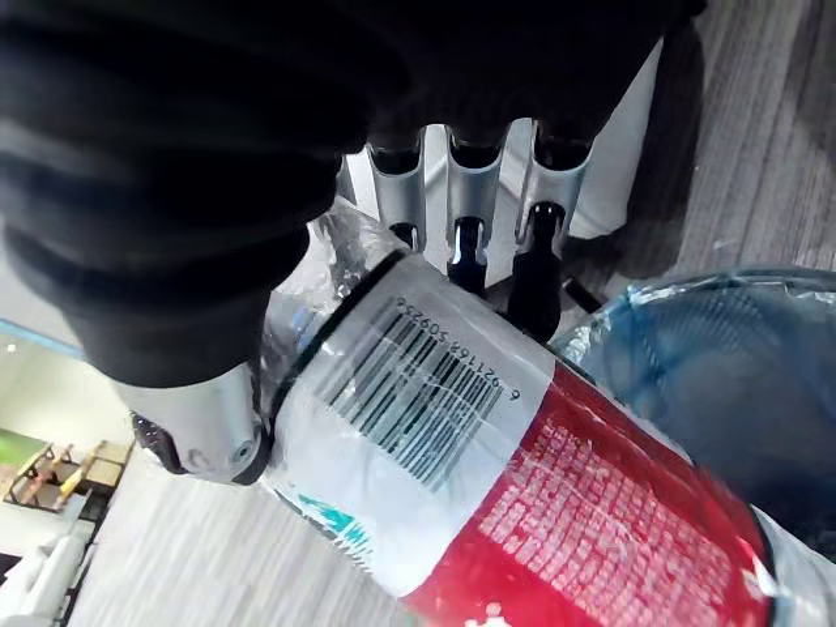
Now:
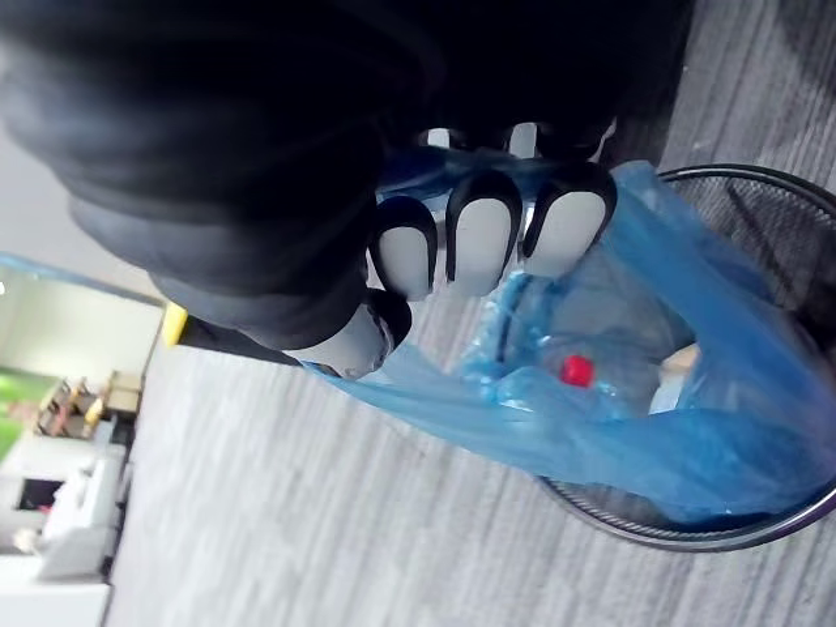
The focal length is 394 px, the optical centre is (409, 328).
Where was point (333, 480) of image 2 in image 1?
[285, 608]
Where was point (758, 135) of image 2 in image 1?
[791, 234]
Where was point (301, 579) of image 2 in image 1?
out of view
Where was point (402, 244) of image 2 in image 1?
moved
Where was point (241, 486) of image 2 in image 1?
[189, 596]
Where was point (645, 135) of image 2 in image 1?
[658, 231]
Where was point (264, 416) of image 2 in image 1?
[231, 510]
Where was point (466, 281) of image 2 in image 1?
moved
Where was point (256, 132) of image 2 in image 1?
on the gripper
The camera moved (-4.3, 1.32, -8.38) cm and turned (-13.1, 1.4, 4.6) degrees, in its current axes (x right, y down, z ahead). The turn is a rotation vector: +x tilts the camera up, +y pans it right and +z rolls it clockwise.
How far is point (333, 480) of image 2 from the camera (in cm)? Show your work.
Same point in image 1: (285, 608)
Lens distortion: small
Without the rotation = (285, 608) rotated by (13.1, -1.4, -4.6) degrees = (307, 499)
Disparity in x = 307 - 333 = -26 px
Pixels from centre = 307 - 409 = -102 px
Depth = (focal length · move right - pixels from centre · move ahead) / disparity = (394 · (-4.3) - (-102) · (-8.38)) / (-26) = (-1694.2 - 854.76) / (-26) = -2548.96 / (-26) = 98.0 cm
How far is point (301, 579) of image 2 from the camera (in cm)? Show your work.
Same point in image 1: out of view, so can't triangulate
Estimated depth ≈ 95.9 cm
